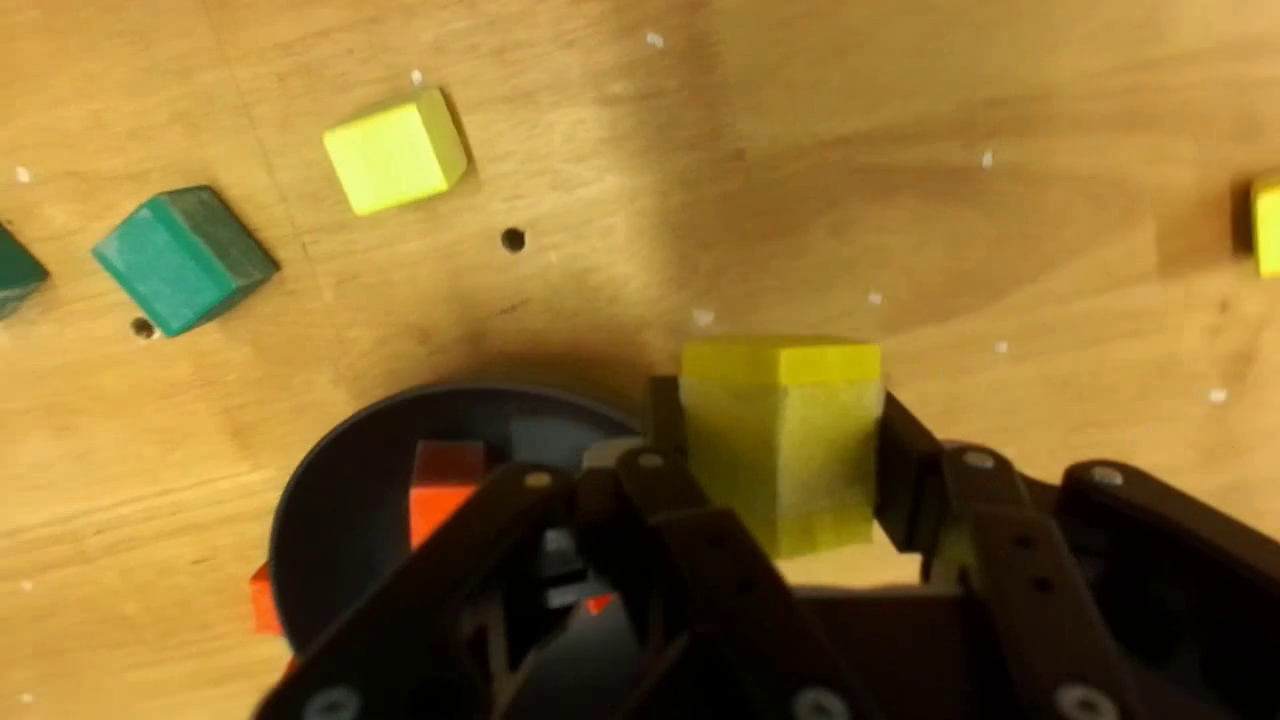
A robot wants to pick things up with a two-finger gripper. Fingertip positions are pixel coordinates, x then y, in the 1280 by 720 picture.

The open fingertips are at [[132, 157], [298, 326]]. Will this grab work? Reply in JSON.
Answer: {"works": true}

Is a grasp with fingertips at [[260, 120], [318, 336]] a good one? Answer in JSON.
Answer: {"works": false, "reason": "slips"}

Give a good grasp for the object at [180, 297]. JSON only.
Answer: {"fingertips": [[151, 150], [242, 354]]}

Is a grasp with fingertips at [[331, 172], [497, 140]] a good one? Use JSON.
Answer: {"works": true}

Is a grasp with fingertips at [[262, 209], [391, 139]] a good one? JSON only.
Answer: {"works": false, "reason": "finger_hits_object"}

